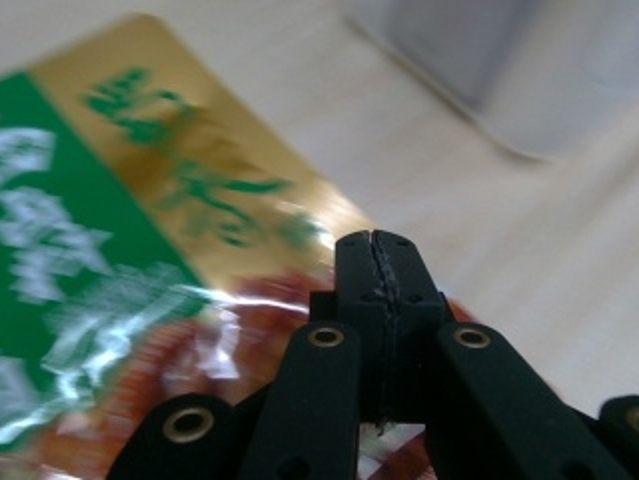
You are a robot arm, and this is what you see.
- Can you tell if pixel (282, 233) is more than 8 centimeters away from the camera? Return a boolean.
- True
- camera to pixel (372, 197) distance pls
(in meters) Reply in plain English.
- Measured from the camera, pixel (372, 197) is 0.17 meters away.
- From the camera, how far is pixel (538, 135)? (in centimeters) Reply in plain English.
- From the lens, pixel (538, 135) is about 16 centimeters away.
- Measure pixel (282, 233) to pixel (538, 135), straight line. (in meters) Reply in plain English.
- The distance separating pixel (282, 233) and pixel (538, 135) is roughly 0.10 meters.
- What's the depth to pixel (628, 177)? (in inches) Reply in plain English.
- The distance between the lens and pixel (628, 177) is 7 inches.
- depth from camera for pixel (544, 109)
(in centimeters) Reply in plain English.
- From the lens, pixel (544, 109) is about 15 centimeters away.
